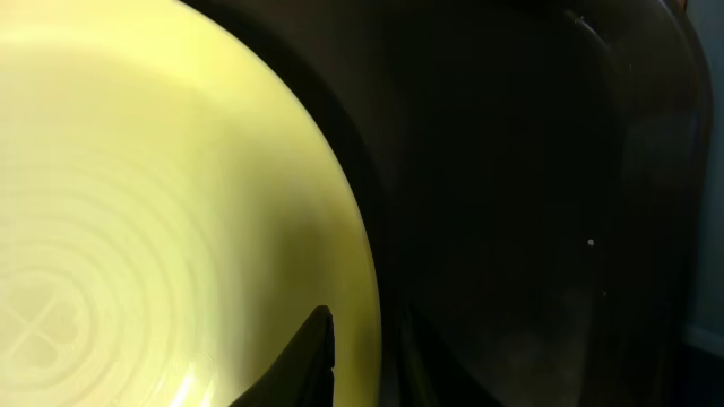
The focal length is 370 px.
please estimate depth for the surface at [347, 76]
Depth: 0.115 meters.
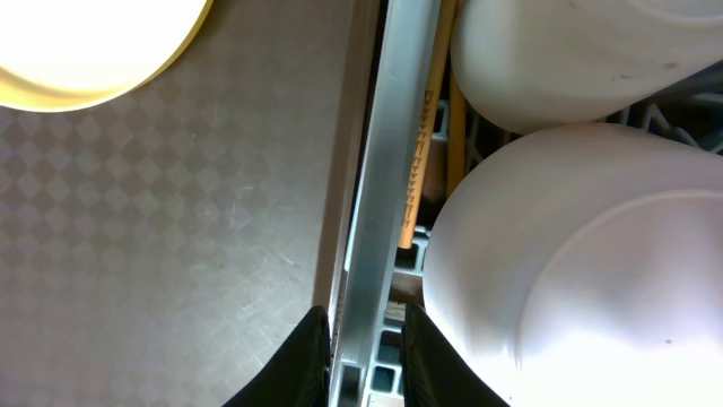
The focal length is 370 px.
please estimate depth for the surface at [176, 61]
Depth: 0.193 meters.
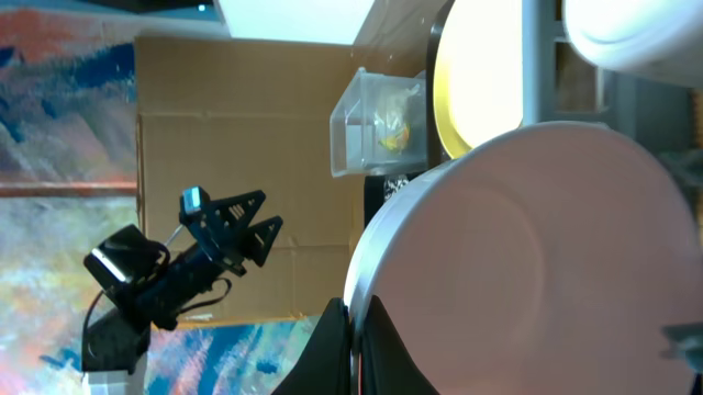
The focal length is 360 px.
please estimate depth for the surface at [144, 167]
Depth: 0.984 meters.
